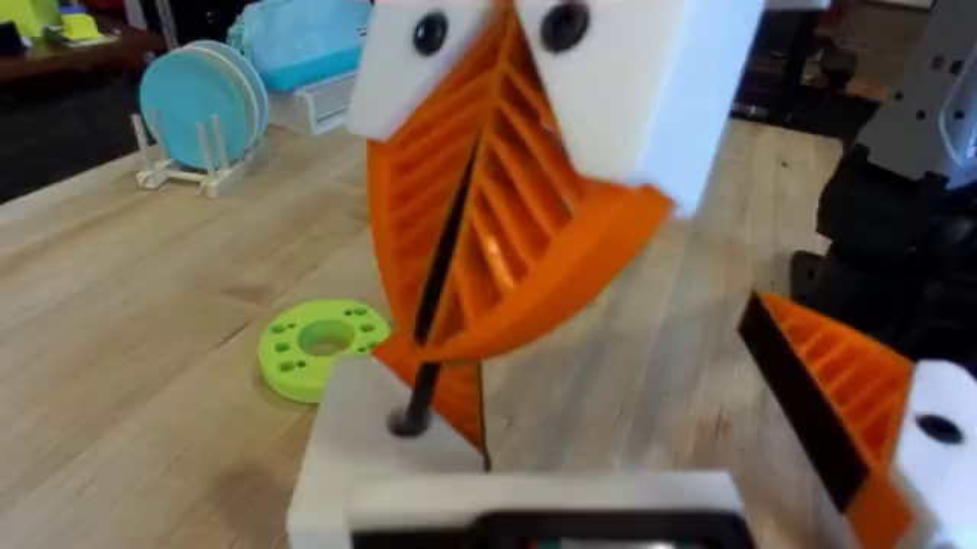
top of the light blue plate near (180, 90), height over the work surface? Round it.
11 cm
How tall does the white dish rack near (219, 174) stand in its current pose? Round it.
5 cm
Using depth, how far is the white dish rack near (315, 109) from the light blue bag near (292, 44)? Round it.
8 cm
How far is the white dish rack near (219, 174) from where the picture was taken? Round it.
58 cm
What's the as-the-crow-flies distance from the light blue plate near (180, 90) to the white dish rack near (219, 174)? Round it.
9 cm
